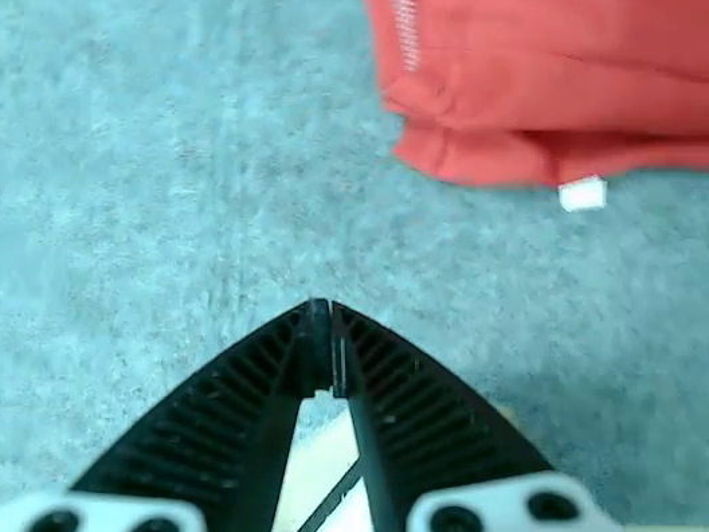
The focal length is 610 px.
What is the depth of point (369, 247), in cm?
24.4
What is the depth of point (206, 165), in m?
0.24
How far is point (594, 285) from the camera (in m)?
0.24
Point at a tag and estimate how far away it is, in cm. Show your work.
Location: (583, 192)
Edge pixels: (558, 197), (606, 191)
Size in pixels = sqrt((606 - 558)**2 + (197 - 191)**2) = 48 px
Physical size ~ 1.8 cm
Depth = focal length * physical size / size in pixels = 610 * 1.8 / 48 = 22.9 cm
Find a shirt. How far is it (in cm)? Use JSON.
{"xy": [583, 23], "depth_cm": 20.4}
